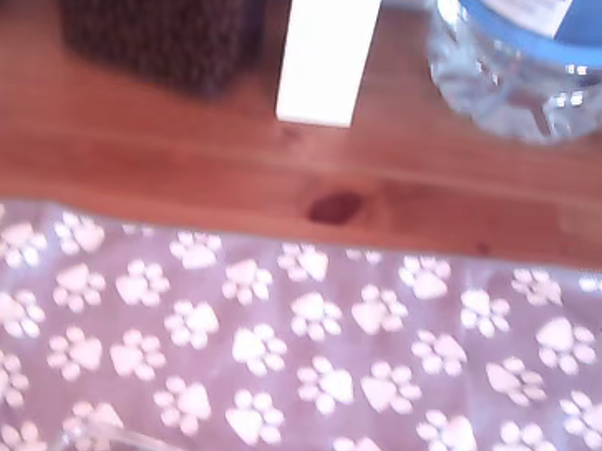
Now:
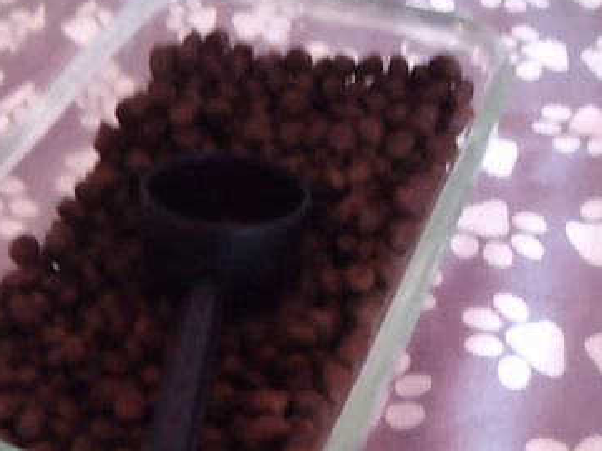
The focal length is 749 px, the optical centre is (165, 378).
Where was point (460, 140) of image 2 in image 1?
out of view
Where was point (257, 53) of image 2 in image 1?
out of view
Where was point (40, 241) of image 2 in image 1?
out of view
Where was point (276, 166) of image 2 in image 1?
out of view
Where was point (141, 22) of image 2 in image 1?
out of view
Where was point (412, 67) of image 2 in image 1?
out of view
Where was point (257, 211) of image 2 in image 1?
out of view
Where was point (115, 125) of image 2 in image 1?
out of view
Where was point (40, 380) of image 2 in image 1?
out of view
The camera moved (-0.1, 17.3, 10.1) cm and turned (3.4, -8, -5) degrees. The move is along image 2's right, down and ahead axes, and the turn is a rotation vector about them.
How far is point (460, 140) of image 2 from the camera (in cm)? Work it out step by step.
Same point in image 1: out of view, so can't triangulate
Depth ≈ 21.8 cm
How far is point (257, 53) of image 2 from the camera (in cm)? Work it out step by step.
Same point in image 1: out of view, so can't triangulate
Depth ≈ 24.8 cm
